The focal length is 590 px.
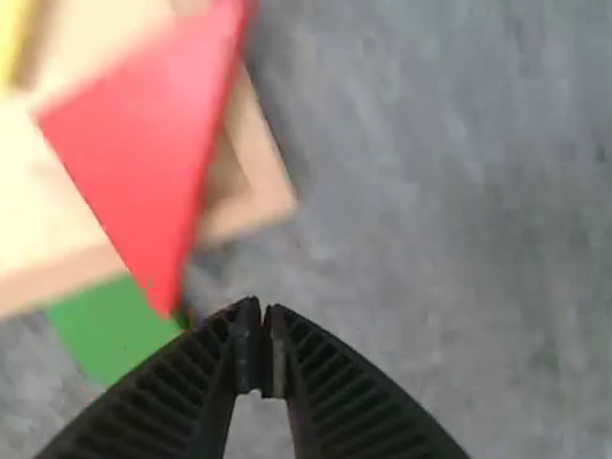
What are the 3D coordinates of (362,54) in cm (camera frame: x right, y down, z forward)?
(1.6, -4.8, 16.1)

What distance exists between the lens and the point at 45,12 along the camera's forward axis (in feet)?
0.495

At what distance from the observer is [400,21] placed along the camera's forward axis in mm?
158

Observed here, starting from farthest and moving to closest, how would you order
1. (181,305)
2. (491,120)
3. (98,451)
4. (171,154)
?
(181,305) > (491,120) > (171,154) > (98,451)

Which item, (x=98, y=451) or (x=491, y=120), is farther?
(x=491, y=120)

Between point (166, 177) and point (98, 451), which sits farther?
point (166, 177)

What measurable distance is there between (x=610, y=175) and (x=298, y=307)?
0.104m

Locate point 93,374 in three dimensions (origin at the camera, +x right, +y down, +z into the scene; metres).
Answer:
(-0.070, 0.048, 0.195)

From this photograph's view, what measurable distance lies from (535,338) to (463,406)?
0.118 ft

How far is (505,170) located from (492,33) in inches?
1.59

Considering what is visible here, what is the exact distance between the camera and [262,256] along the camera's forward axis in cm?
18.6

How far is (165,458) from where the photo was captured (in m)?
0.086

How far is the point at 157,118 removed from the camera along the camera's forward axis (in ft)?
0.479

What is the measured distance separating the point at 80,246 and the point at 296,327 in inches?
3.54

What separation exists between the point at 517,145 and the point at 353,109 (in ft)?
0.164

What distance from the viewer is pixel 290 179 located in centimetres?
17.5

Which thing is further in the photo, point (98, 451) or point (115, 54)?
point (115, 54)

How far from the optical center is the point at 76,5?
0.151 metres

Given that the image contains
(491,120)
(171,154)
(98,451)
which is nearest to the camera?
(98,451)

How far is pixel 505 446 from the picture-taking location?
0.222 meters

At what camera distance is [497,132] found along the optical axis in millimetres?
172

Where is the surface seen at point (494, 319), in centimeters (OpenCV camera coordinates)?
(6.3, 3.0, 19.8)

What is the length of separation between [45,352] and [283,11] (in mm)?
135
